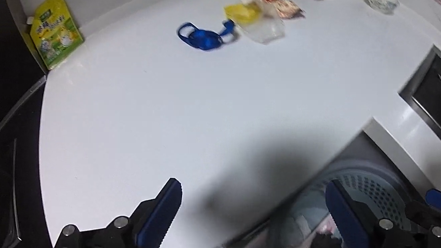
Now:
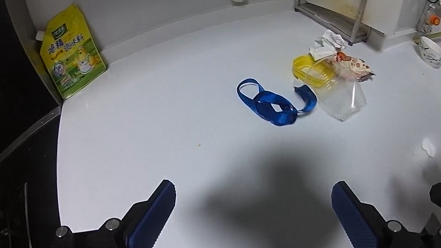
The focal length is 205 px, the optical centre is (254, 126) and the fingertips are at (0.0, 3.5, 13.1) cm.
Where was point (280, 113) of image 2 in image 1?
[206, 39]
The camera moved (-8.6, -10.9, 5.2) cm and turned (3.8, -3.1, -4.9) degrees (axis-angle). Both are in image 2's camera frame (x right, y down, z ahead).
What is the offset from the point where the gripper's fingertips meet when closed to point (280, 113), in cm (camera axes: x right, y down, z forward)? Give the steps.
Same point in image 1: (206, 39)
Lens distortion: too large to triangulate
Depth by eye ≈ 27.5 cm
Right of the camera = (x - centre x) * depth / focal length = (280 - 254) * 27.5 / 205 = 3.5 cm
Down from the camera = (y - centre y) * depth / focal length = (113 - 126) * 27.5 / 205 = -1.7 cm
Offset = (right, down, depth) - fingertips = (3.5, -1.7, 27.5) - (0.0, 3.5, 13.1) = (3.5, -5.2, 14.4) cm
Between the fingers? no
